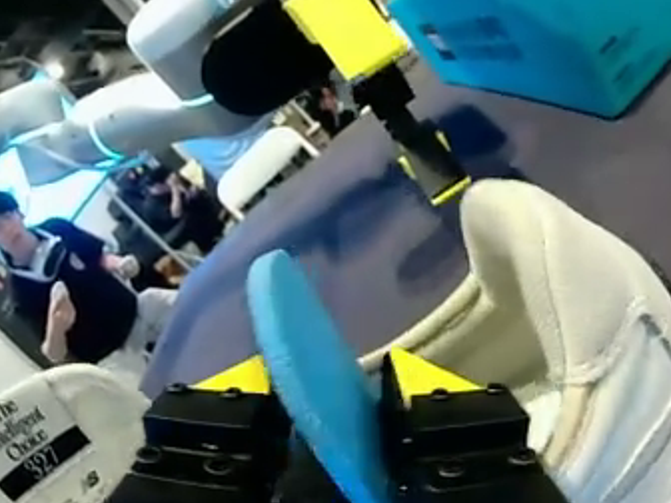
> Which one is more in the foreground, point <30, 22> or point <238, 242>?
point <238, 242>
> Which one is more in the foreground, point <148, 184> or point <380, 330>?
point <380, 330>
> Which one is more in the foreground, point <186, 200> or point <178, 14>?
point <178, 14>
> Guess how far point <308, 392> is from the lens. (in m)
0.088
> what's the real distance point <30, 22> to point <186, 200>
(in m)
3.977
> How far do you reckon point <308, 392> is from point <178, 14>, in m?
0.335
